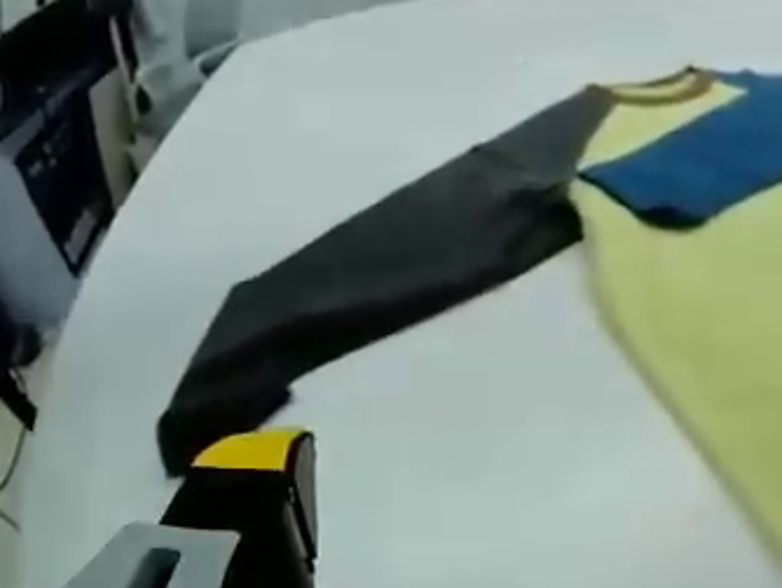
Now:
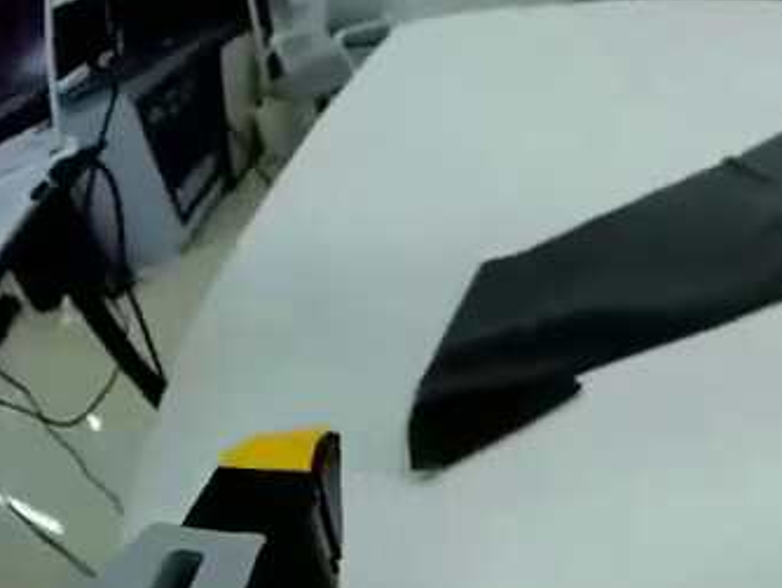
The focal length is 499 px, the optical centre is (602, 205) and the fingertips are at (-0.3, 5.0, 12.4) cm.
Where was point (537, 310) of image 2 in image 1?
[266, 323]
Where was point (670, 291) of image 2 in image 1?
[387, 287]
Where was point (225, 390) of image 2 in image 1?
[65, 423]
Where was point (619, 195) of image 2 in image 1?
[370, 197]
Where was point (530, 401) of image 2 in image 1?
[250, 412]
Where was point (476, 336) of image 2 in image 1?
[214, 354]
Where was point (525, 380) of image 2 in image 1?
[248, 392]
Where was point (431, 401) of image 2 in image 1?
[176, 419]
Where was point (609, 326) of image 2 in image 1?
[325, 330]
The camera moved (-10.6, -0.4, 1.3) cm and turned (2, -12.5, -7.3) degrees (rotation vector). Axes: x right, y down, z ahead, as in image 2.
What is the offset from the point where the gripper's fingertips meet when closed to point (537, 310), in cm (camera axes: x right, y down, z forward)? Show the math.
Same point in image 1: (266, 323)
Lens distortion: too large to triangulate
Depth by eye: about 24.7 cm
Right of the camera = (x - centre x) * depth / focal length = (537 - 602) * 24.7 / 499 = -3.2 cm
Down from the camera = (y - centre y) * depth / focal length = (310 - 205) * 24.7 / 499 = 5.2 cm
From the fingertips = (right, down, depth) - fingertips = (-3.2, 5.2, 24.7) - (-0.3, 5.0, 12.4) = (-2.9, 0.2, 12.3) cm
Would the fingertips close on that exact spot? no
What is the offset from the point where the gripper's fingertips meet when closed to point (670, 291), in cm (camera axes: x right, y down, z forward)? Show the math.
Same point in image 1: (387, 287)
Lens distortion: too large to triangulate
Depth by eye: about 26.3 cm
Right of the camera = (x - centre x) * depth / focal length = (670 - 602) * 26.3 / 499 = 3.6 cm
Down from the camera = (y - centre y) * depth / focal length = (291 - 205) * 26.3 / 499 = 4.5 cm
From the fingertips = (right, down, depth) - fingertips = (3.6, 4.5, 26.3) - (-0.3, 5.0, 12.4) = (3.9, -0.5, 13.9) cm
Would the fingertips close on that exact spot? no
